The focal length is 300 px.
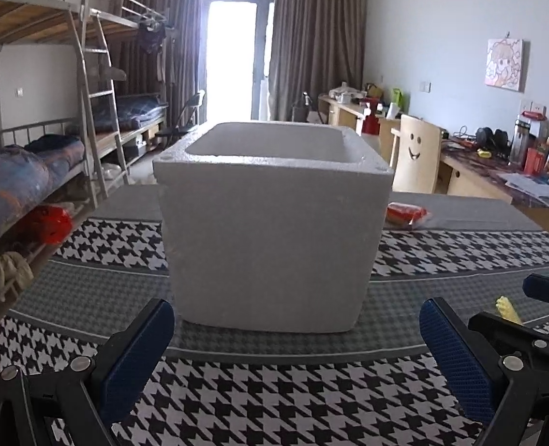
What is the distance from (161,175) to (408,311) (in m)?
0.271

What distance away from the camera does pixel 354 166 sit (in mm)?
196

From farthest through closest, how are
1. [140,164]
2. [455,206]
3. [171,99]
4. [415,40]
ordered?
1. [171,99]
2. [140,164]
3. [415,40]
4. [455,206]

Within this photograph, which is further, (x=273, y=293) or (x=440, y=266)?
(x=440, y=266)

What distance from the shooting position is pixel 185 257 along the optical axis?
22.6 centimetres

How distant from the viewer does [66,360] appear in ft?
0.663

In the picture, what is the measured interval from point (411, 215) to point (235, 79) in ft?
11.959

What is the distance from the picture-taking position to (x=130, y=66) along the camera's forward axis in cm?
315.1

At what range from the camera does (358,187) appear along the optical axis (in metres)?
0.192

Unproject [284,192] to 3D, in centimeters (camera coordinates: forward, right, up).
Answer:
(19.6, 0.7, 2.0)

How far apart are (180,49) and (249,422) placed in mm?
3849

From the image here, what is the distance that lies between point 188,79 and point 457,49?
9.795 ft

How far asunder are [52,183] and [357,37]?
360.0 centimetres

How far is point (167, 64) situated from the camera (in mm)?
3035

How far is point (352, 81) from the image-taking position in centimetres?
338.8

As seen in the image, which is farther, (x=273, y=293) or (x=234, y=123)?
(x=234, y=123)

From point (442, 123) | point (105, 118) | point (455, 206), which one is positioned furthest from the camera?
point (105, 118)

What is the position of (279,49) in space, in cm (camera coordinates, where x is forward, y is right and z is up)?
(320.5, 2.9, 212.3)

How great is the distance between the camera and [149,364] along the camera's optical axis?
0.085 metres

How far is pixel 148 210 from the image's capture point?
1.542ft

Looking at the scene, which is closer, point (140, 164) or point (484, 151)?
point (484, 151)

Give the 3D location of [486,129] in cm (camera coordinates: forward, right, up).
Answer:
(110.4, 100.3, 44.0)

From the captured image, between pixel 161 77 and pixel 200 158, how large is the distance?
11.178ft
